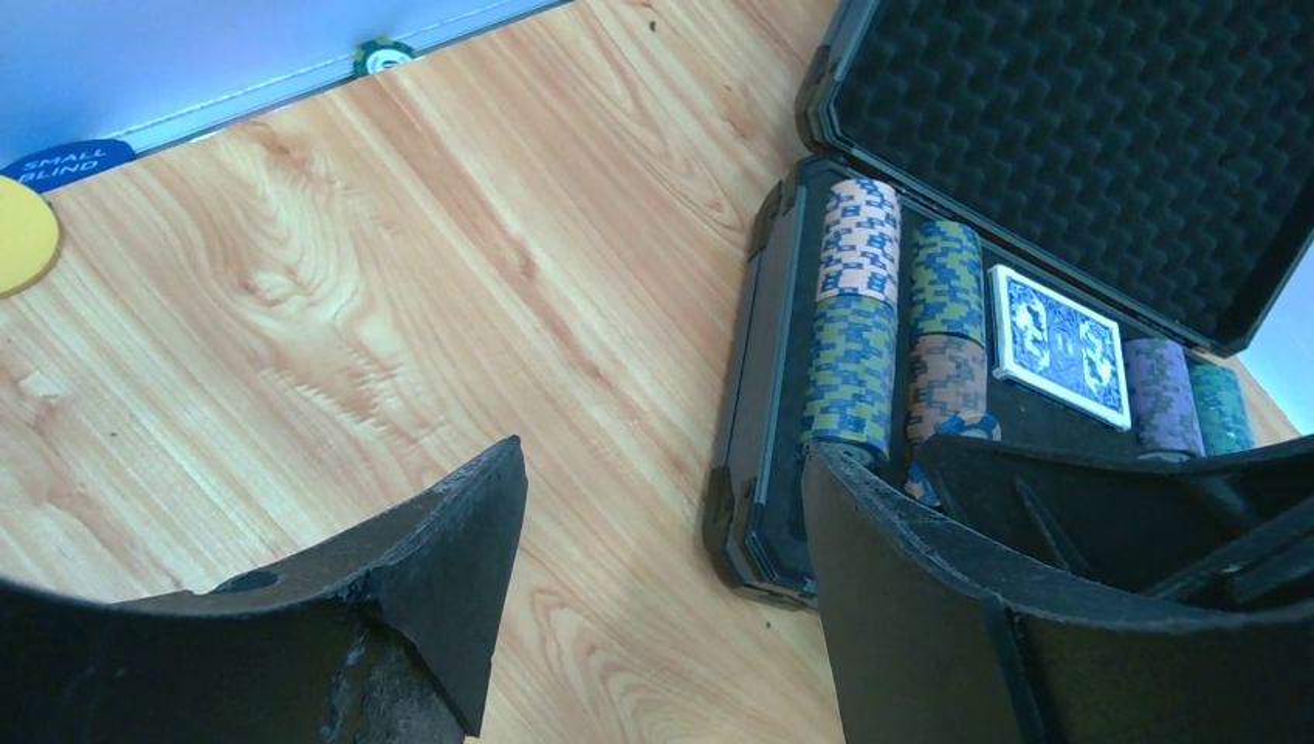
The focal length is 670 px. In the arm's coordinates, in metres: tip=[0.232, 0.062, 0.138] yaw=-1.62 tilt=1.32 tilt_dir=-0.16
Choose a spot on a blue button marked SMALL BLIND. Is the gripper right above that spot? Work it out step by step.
Blue button marked SMALL BLIND: at (70, 160)
Going straight down, the gripper lands at: (528, 544)
Error right in the picture ≈ -0.189 m
Error up in the picture ≈ 0.135 m
Picture right, in the arm's axes = (cos(yaw), sin(yaw)) = (cos(-1.62), sin(-1.62)) = (-0.049, -0.999)
Picture up, in the arm's axes = (-sin(yaw), cos(yaw)) = (0.999, -0.049)
Move = error right × picture right + error up × picture up = -0.189 × (-0.049, -0.999) + 0.135 × (0.999, -0.049) = (0.144, 0.182) m
Goal = tip + move = (0.232, 0.062) + (0.144, 0.182) = (0.376, 0.244) m
Length of the move = √(0.144² + 0.182²) = 0.232 m
Lined up (within 0.02 m)? 0.232 ≥ 0.02, so no
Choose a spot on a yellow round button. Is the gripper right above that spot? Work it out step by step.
Yellow round button: at (16, 233)
Going straight down, the gripper lands at: (528, 544)
Error right in the picture ≈ -0.183 m
Error up in the picture ≈ 0.087 m
Picture right, in the arm's axes = (cos(yaw), sin(yaw)) = (cos(-1.62), sin(-1.62)) = (-0.049, -0.999)
Picture up, in the arm's axes = (-sin(yaw), cos(yaw)) = (0.999, -0.049)
Move = error right × picture right + error up × picture up = -0.183 × (-0.049, -0.999) + 0.087 × (0.999, -0.049) = (0.096, 0.179) m
Goal = tip + move = (0.232, 0.062) + (0.096, 0.179) = (0.328, 0.241) m
Length of the move = √(0.096² + 0.179²) = 0.203 m
Lined up (within 0.02 m)? 0.203 ≥ 0.02, so no
